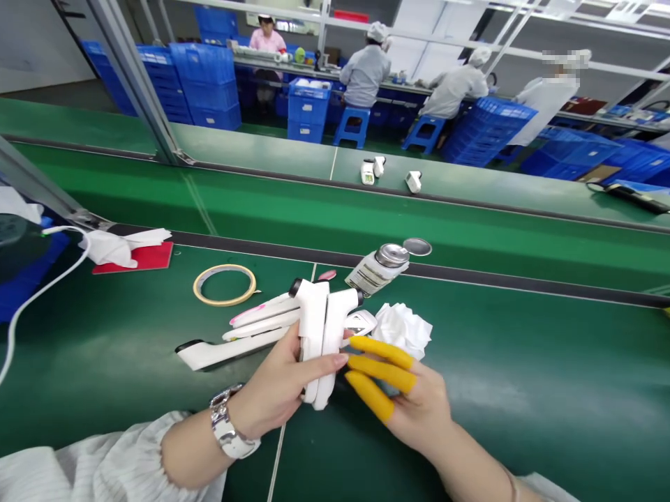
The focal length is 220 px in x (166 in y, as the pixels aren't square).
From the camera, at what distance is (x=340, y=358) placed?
0.20 meters

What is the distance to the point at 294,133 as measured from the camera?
246.8 cm

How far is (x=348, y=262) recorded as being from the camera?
38.7 cm

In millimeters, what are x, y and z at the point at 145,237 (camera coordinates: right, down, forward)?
(-332, -31, 352)

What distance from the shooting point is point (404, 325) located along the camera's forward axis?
31.3cm

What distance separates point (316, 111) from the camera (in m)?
2.21

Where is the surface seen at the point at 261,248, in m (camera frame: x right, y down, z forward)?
(-0.135, -0.006, 0.387)

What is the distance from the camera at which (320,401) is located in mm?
196

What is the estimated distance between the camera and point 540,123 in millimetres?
2628

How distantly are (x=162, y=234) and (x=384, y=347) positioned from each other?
0.42 m

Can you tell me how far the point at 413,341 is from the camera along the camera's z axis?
318mm

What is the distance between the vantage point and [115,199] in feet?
1.90

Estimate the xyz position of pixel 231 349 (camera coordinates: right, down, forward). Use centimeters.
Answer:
(-12.2, 15.2, 24.3)

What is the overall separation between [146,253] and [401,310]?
17.07 inches
